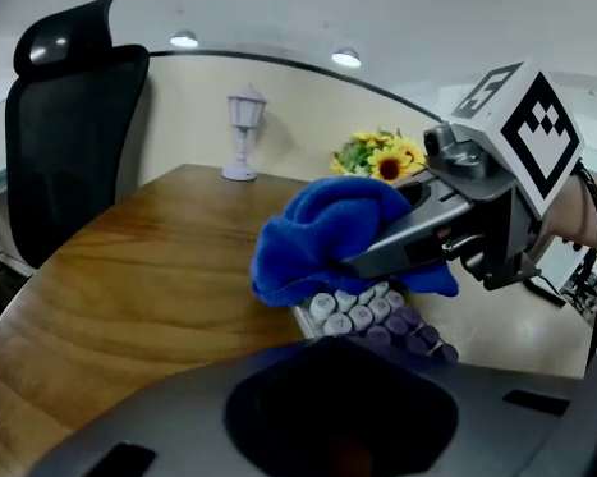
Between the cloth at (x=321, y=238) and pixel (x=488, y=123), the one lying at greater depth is the cloth at (x=321, y=238).
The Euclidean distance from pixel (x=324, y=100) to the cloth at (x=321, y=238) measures 42 cm.
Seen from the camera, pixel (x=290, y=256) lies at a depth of 13 cm.
